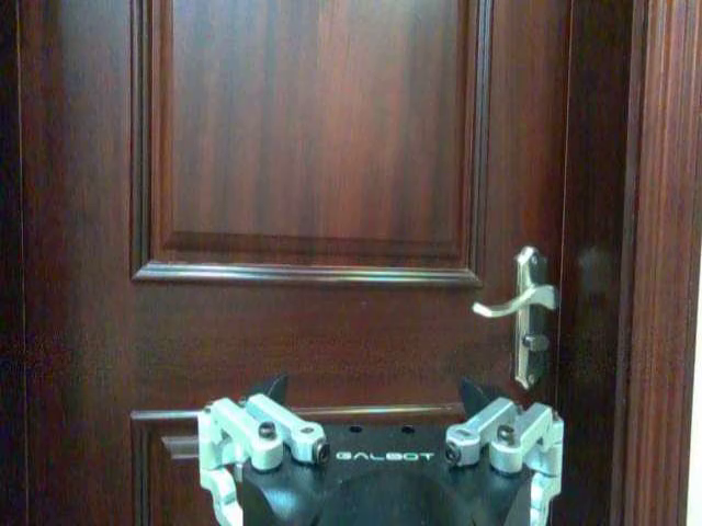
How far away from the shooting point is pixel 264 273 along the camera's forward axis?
1.520ft

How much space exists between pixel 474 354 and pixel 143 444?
0.45 m

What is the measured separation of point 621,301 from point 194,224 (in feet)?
1.70

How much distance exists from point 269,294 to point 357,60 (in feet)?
0.84

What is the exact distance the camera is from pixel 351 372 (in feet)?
1.58

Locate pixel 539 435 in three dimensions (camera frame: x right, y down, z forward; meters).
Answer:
(0.078, 0.055, 0.154)

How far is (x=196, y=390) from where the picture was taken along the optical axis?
0.46m

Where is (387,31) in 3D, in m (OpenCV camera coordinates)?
(0.039, -0.235, 0.475)

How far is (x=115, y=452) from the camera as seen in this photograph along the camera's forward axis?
44.6cm

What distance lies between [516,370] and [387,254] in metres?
0.22

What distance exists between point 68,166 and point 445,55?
1.595 feet

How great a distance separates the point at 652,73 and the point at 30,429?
78.4 cm

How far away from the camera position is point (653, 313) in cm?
40.3

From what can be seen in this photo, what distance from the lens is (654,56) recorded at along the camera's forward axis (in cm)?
40.0

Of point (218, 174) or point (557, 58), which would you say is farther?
point (557, 58)

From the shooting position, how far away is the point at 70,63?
1.380 ft

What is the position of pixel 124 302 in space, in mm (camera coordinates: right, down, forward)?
(-290, 34, 440)

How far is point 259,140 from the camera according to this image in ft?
1.50

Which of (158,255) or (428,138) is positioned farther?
(428,138)

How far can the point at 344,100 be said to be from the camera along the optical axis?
470mm
